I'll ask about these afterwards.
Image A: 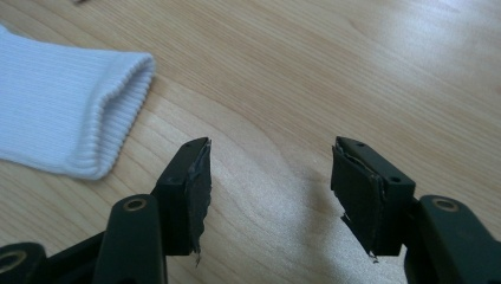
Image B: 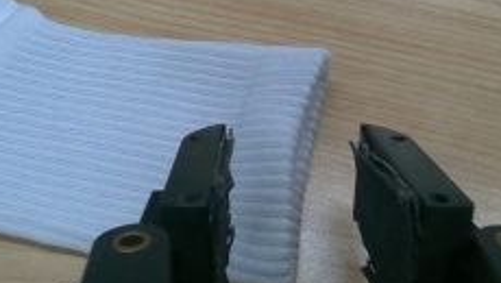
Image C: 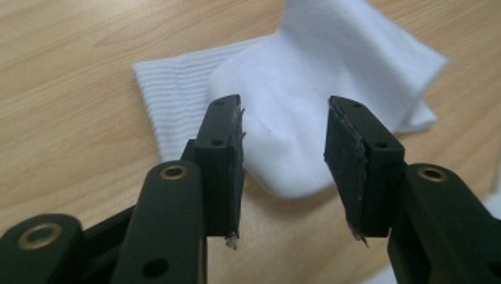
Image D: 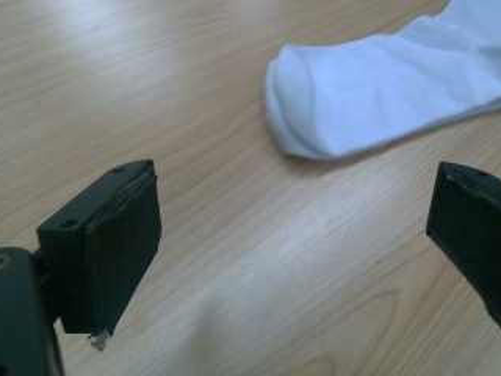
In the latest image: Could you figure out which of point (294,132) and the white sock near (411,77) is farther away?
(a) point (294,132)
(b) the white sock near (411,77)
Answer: b
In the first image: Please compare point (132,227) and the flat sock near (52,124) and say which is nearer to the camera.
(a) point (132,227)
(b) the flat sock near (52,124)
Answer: a
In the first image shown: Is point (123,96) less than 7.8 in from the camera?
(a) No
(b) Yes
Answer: b
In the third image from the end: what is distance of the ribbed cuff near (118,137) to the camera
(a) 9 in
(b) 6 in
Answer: b
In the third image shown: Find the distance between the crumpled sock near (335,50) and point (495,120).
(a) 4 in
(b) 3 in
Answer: a
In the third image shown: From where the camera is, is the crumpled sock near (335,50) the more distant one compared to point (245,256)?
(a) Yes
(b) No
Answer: a
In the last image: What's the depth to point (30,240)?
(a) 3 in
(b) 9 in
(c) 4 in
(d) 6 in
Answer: d
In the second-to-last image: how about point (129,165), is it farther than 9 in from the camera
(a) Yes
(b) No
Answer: b
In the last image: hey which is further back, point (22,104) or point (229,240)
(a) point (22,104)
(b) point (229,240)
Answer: a
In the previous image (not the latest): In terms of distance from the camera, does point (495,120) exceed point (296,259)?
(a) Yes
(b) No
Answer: a
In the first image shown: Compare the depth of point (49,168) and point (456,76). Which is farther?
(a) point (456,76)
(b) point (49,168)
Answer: a
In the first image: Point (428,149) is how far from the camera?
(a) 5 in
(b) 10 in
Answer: a
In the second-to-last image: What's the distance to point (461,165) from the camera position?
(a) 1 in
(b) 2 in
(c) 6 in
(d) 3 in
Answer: c
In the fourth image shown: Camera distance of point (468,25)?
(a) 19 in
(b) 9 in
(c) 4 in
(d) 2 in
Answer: b
